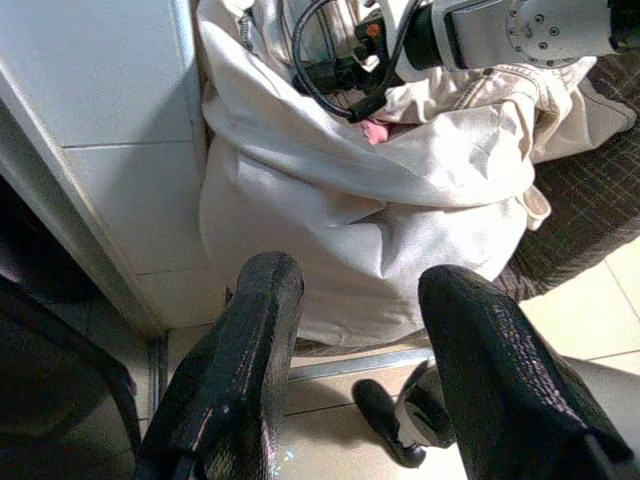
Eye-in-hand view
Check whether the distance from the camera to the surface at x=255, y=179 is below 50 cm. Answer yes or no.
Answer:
Yes
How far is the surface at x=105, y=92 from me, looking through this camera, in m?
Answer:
Around 0.328 m.
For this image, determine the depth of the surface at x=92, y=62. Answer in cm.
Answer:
About 30.2 cm from the camera.
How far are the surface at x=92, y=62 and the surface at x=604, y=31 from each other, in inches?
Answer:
Estimated: 13.4 in.
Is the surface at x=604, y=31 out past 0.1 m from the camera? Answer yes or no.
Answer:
Yes
